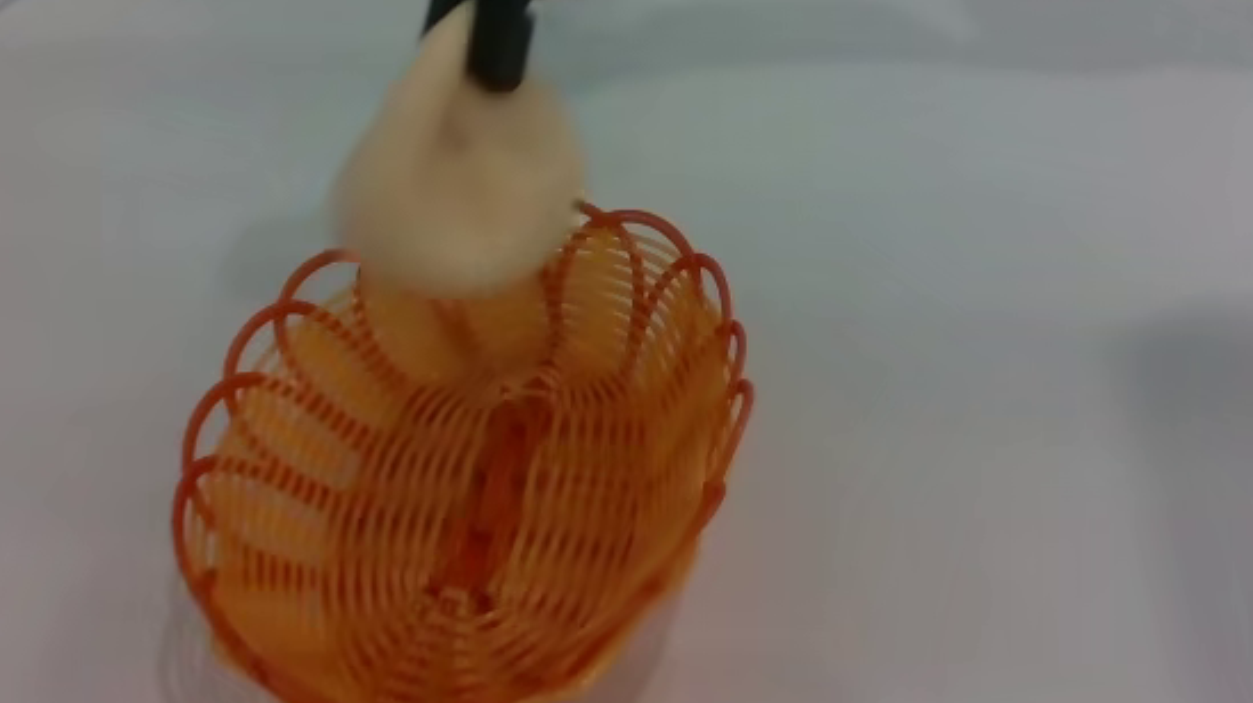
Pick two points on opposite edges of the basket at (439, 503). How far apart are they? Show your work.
True span ≈ 13.8 cm
Opposite edges: (175, 536), (741, 433)
Span in the image = √((741 - 175)² + (536 - 433)²) = 575 px
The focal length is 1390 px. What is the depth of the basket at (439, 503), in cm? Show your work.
Distance from the camera = focal length × true span / span in the image = 1390 × 13.8 / 575 = 33.4 cm
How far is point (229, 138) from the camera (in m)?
0.554
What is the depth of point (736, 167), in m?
0.511
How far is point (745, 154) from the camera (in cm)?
51.9
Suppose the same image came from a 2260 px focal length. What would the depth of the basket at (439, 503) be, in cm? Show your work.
Distance from the camera = focal length × true span / span in the image = 2260 × 13.8 / 575 = 54.2 cm
